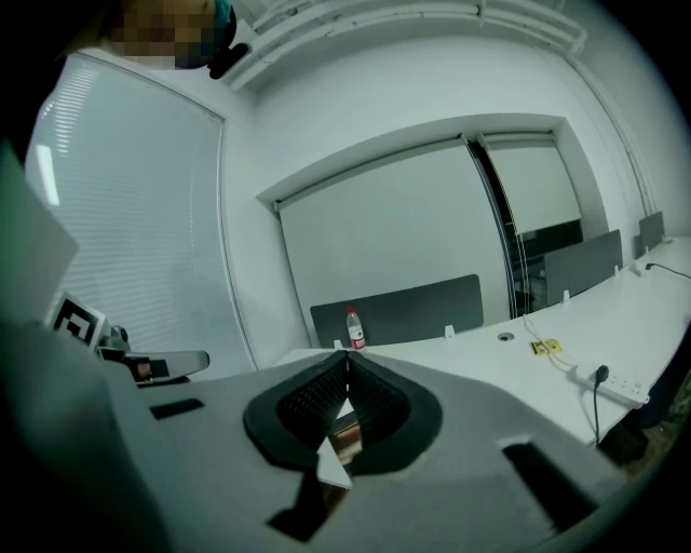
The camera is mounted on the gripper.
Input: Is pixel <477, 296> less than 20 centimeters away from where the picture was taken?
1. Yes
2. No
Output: 2. No
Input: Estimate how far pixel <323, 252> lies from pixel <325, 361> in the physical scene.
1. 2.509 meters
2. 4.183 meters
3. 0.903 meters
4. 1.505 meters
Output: 3. 0.903 meters
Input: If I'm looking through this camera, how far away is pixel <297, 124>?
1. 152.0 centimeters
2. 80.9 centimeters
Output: 2. 80.9 centimeters
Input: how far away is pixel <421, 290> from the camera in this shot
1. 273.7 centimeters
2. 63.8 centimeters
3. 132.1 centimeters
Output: 2. 63.8 centimeters
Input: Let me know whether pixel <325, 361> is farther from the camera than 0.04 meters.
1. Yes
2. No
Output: 1. Yes
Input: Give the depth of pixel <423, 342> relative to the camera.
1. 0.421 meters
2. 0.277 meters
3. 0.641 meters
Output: 3. 0.641 meters
